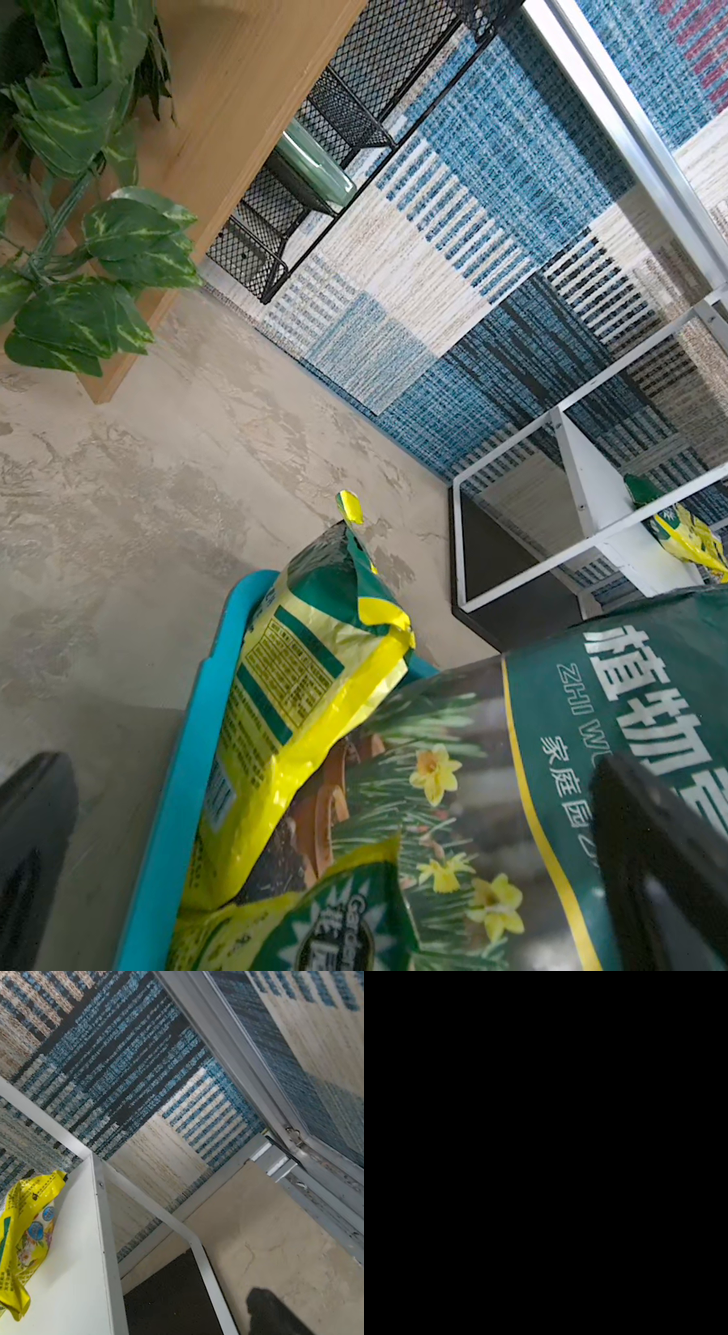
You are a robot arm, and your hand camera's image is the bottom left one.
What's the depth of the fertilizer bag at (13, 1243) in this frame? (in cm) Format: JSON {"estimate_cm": 20.4}
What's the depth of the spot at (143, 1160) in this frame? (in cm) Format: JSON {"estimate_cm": 41.3}
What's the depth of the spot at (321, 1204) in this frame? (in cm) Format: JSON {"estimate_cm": 35.8}
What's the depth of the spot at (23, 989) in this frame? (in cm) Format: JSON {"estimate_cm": 26.9}
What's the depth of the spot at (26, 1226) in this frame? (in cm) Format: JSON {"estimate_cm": 22.2}
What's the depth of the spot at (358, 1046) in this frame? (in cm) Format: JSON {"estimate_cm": 21.2}
